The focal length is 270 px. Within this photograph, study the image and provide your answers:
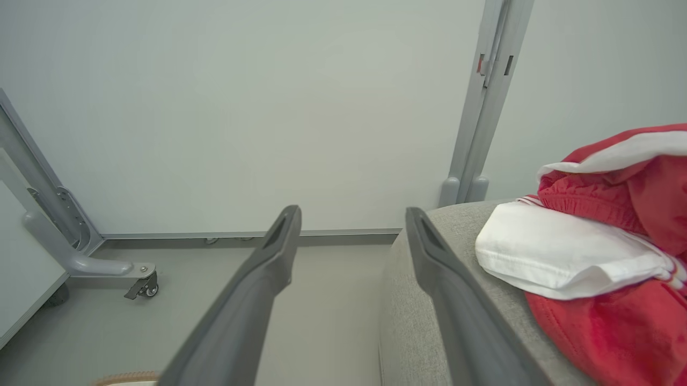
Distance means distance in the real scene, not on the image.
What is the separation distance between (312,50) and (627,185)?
46.6cm

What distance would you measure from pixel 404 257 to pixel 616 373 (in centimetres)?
21.3

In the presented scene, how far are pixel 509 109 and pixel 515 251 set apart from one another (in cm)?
42.4

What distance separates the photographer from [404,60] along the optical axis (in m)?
0.483

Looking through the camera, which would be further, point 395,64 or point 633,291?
point 395,64

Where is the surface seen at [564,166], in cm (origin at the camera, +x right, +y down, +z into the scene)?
(19.1, -2.2, 22.1)

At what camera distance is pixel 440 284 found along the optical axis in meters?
0.075

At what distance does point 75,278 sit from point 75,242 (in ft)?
0.360

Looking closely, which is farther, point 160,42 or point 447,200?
point 447,200

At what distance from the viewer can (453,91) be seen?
20.29 inches

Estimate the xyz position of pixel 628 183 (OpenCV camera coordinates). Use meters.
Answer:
(0.200, -0.006, 0.174)

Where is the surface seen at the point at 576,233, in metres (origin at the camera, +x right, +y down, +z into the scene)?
(0.179, 0.032, 0.196)

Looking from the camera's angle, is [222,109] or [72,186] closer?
[222,109]

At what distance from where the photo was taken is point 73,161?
583mm

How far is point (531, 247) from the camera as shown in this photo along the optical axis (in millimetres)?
216

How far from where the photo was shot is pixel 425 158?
0.593 meters

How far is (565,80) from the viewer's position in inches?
19.58

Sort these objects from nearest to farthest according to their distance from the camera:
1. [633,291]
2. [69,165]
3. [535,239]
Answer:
[633,291] → [535,239] → [69,165]

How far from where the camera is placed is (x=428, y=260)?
8.2 cm

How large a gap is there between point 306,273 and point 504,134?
0.571 m

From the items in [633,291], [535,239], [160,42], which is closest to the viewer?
[633,291]

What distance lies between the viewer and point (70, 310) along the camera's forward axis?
0.603 meters

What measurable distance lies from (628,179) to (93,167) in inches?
35.07
